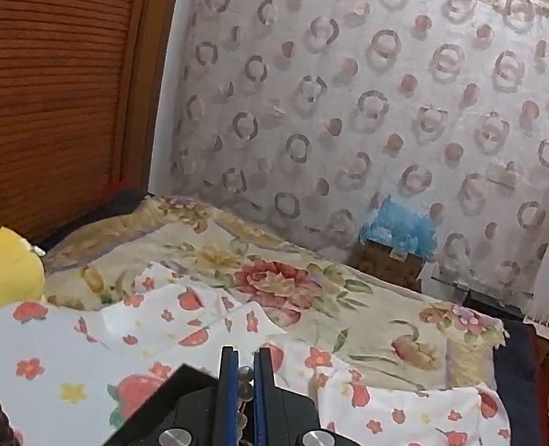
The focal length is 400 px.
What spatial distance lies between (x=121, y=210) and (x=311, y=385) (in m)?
0.883

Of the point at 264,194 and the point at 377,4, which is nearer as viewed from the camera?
the point at 377,4

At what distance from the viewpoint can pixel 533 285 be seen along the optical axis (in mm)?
1803

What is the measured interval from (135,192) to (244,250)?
1.535 ft

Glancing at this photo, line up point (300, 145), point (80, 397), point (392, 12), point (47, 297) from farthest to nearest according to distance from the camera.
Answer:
point (300, 145) → point (392, 12) → point (47, 297) → point (80, 397)

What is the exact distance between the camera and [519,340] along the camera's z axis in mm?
1151

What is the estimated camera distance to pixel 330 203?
84.53 inches

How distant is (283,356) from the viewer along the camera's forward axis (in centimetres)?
86.6

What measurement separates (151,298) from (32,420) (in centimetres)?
60.8

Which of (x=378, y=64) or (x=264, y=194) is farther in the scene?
(x=264, y=194)

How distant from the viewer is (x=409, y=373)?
948 mm

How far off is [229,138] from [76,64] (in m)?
1.262

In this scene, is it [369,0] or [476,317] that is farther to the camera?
[369,0]

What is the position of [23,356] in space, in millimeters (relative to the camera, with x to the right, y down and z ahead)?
(-290, 150, 380)

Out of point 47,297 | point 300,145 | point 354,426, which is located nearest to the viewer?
point 354,426

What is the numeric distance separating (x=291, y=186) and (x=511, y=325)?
134.0 centimetres

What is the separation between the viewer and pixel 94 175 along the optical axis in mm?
1258

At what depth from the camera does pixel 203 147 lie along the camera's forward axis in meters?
2.314

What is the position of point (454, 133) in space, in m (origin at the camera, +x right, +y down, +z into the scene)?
(0.900, -0.460, 1.834)

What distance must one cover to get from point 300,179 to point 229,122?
0.512 m

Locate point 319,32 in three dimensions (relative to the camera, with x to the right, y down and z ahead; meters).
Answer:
(0.245, -0.987, 1.913)

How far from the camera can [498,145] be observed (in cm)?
175.0

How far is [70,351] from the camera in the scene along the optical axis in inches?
16.18
